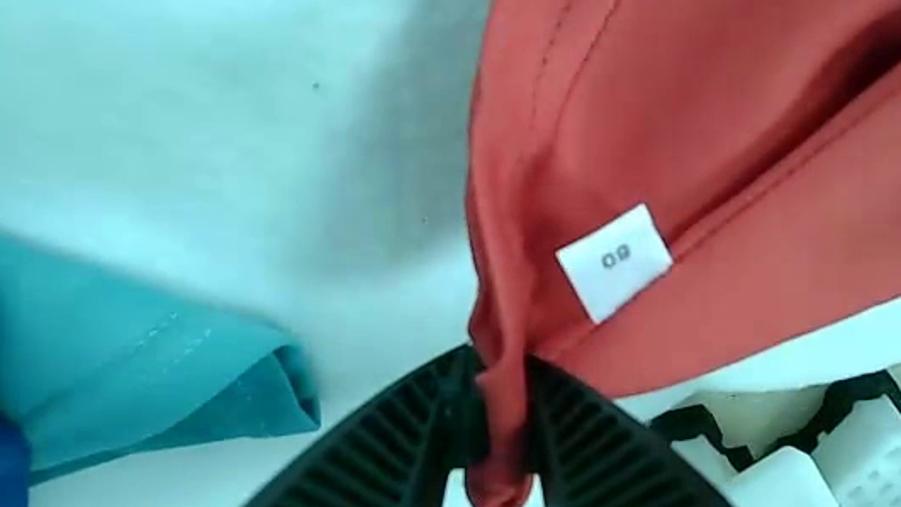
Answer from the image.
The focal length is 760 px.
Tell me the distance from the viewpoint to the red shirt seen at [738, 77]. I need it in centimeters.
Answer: 14.0 cm.
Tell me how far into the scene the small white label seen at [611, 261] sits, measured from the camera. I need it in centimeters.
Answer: 15.2 cm.
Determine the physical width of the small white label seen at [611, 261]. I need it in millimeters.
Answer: 20 mm.
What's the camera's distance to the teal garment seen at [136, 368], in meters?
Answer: 0.143 m.
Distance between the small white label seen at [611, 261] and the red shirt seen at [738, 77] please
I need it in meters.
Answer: 0.042 m.
